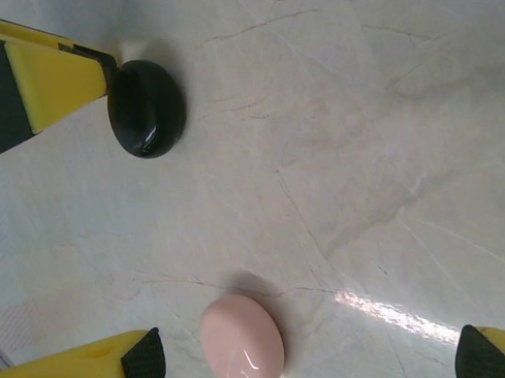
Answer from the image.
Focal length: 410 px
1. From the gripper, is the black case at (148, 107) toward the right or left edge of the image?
left
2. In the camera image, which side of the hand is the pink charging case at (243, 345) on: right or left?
left
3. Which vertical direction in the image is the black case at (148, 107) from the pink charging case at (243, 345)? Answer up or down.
up
